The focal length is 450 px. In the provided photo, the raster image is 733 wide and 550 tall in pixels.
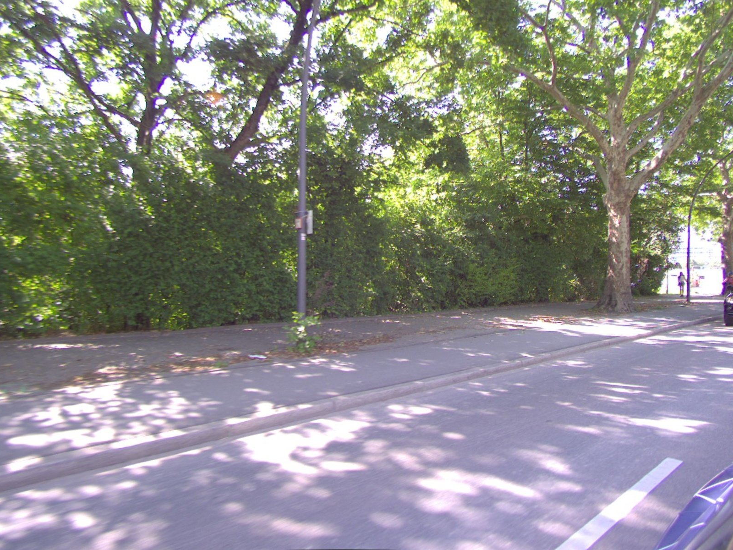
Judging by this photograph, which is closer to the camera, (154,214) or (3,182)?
(3,182)

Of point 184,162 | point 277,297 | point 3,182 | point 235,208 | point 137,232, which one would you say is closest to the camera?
point 3,182

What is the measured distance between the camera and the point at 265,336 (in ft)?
31.5

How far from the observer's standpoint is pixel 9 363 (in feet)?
20.6

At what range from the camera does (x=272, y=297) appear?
1131cm

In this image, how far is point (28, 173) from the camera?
795 centimetres

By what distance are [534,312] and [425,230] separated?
4795mm

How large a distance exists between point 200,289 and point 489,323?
25.6 feet

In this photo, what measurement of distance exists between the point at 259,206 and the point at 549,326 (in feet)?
27.2

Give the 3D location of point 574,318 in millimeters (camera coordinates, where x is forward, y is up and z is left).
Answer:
(15017, -1331, -6688)

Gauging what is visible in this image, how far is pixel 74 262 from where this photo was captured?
8379 mm

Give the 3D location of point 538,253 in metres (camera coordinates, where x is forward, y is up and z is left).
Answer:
(19.78, 0.89, -7.32)

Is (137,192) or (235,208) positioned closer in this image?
(137,192)

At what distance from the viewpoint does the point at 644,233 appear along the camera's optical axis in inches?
1114

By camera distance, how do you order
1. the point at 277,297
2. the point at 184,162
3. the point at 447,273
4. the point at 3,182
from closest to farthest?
1. the point at 3,182
2. the point at 184,162
3. the point at 277,297
4. the point at 447,273

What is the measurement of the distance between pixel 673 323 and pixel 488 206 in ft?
24.5

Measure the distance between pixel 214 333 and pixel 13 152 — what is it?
4840 mm

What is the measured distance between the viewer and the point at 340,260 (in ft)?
41.5

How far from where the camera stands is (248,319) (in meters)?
11.7

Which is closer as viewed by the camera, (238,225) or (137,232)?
(137,232)

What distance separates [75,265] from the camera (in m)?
8.31

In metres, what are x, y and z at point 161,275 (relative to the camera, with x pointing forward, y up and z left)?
(9.50, 0.00, 4.37)

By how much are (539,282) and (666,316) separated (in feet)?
17.2
